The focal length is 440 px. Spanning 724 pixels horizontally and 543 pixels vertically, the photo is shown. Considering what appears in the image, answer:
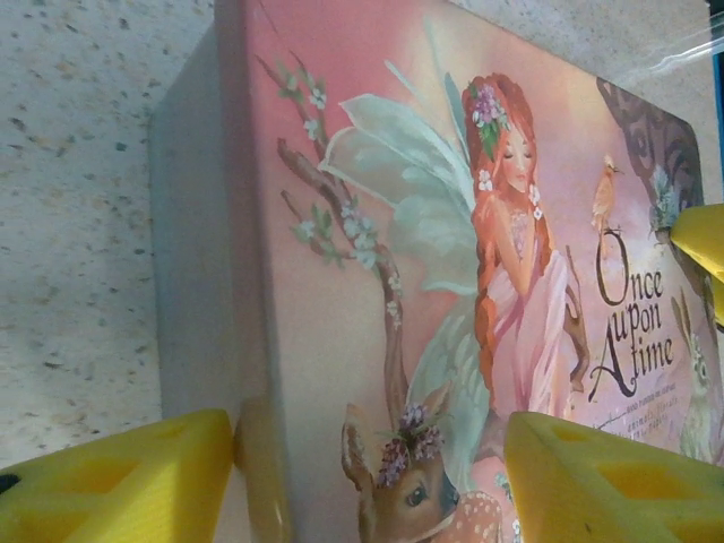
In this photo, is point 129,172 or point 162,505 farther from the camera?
point 129,172

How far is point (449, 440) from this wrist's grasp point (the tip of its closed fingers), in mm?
18

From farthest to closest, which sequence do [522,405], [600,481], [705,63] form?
[705,63]
[522,405]
[600,481]

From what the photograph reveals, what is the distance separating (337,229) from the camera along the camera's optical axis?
81 mm

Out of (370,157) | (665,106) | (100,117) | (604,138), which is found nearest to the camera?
(370,157)

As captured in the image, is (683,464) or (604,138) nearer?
(683,464)

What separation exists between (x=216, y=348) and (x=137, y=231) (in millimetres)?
64

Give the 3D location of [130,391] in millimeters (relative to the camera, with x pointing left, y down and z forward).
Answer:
(71, 37, 134)

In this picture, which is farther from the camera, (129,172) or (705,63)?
(705,63)

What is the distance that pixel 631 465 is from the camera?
0.227ft

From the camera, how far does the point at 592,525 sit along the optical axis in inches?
2.36

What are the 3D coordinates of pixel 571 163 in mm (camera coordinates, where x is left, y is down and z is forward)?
(-66, -34, 138)

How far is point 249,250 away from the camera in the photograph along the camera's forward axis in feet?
0.25

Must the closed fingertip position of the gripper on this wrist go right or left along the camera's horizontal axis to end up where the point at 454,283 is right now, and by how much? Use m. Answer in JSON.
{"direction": "right", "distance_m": 0.020}

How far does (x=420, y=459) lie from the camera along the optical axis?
8.9 centimetres

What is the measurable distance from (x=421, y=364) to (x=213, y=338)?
0.05 meters

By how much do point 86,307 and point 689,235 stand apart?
22.4 cm

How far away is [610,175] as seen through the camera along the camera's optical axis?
0.508ft

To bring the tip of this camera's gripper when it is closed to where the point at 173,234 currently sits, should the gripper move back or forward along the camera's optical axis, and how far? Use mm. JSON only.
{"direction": "forward", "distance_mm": 28}

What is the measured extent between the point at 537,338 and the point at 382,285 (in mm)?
58

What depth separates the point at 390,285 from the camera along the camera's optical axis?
8.8 cm

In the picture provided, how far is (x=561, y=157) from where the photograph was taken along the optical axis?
134 mm

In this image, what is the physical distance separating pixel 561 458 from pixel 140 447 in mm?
68

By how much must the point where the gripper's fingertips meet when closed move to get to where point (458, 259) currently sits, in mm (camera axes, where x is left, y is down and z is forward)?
(-21, -37, 9)

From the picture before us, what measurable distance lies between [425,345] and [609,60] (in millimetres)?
389

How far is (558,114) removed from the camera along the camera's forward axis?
5.35 inches

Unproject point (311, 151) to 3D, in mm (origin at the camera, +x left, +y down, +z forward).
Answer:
(9, -22, 80)
